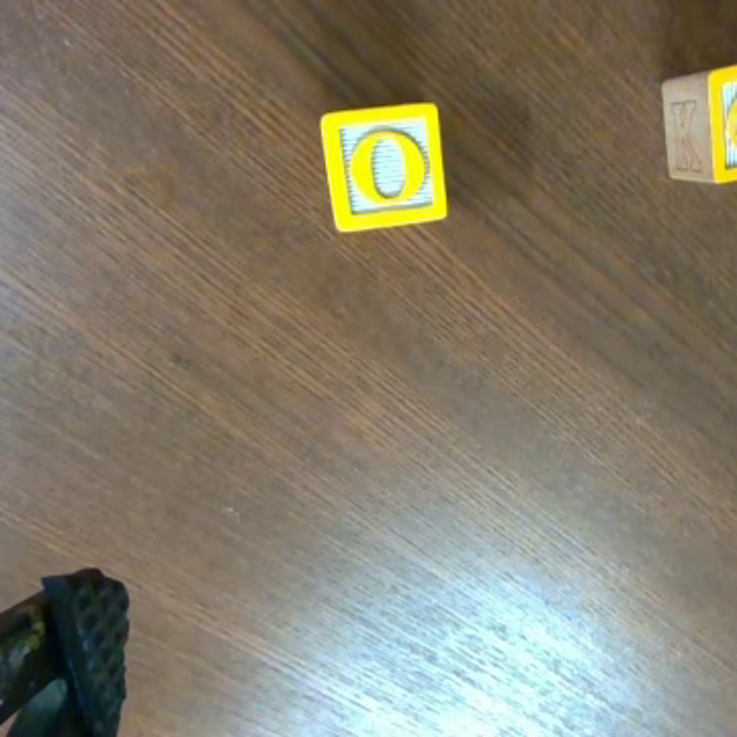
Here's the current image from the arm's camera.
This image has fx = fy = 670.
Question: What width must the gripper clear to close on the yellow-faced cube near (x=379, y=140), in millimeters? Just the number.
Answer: 30

